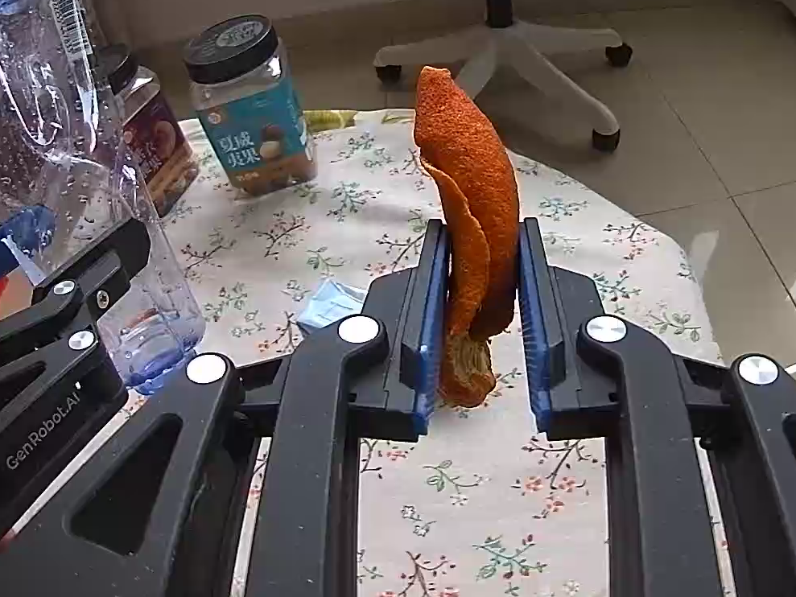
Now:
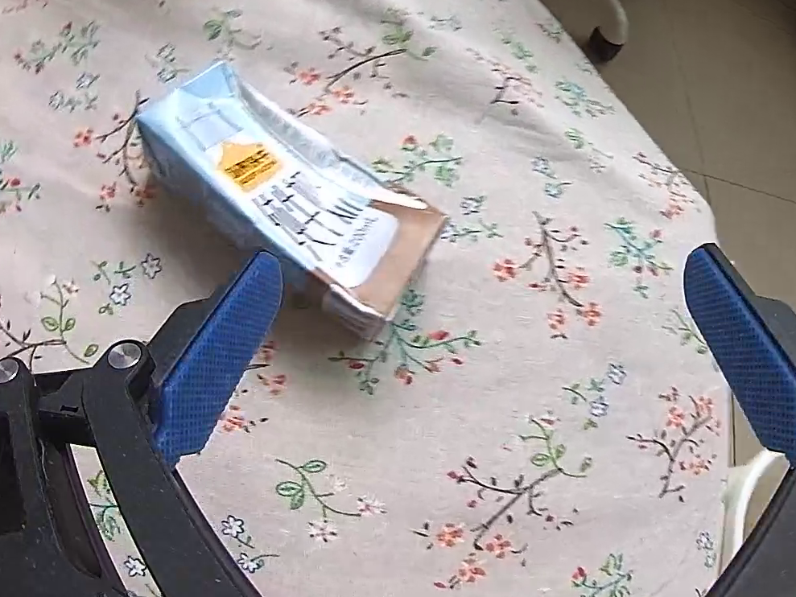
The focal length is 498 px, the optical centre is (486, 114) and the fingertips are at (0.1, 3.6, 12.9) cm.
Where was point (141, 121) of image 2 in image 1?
[298, 322]
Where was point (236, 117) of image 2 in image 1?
[347, 303]
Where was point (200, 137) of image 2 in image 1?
[333, 319]
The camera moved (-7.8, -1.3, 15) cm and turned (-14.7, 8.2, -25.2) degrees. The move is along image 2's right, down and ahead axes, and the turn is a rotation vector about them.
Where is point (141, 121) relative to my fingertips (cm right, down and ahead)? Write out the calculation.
In image 1: (298, 322)
Lens distortion: too large to triangulate
Estimated depth ≈ 15.1 cm
Right of the camera ≈ -12.7 cm
Down from the camera ≈ 0.3 cm
Offset = (right, down, depth) - fingertips = (-12.7, 0.3, 15.1) - (0.1, 3.6, 12.9) = (-12.8, -3.3, 2.2) cm
Between the fingers? no
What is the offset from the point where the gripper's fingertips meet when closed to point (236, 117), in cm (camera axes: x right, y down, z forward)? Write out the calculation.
In image 1: (347, 303)
Lens distortion: too large to triangulate
Estimated depth ≈ 17.8 cm
Right of the camera ≈ -9.8 cm
Down from the camera ≈ 0.1 cm
Offset = (right, down, depth) - fingertips = (-9.8, 0.1, 17.8) - (0.1, 3.6, 12.9) = (-9.9, -3.5, 4.9) cm
Between the fingers? no
